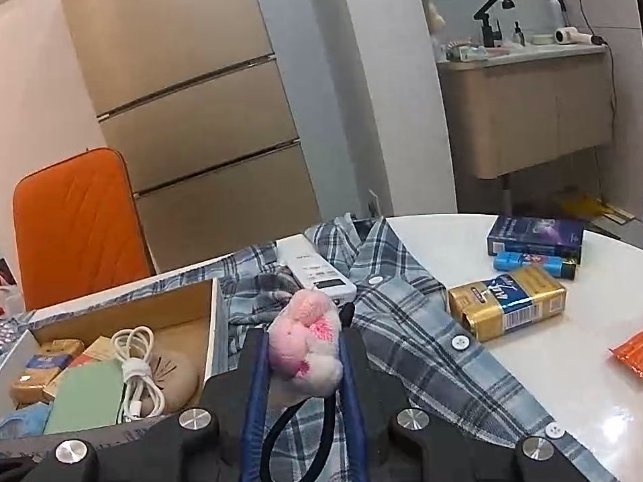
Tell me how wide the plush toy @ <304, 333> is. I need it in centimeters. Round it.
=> 2cm
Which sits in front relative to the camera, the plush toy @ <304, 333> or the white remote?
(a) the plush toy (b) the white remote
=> (a) the plush toy
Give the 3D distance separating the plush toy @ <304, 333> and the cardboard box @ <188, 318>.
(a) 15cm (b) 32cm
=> (b) 32cm
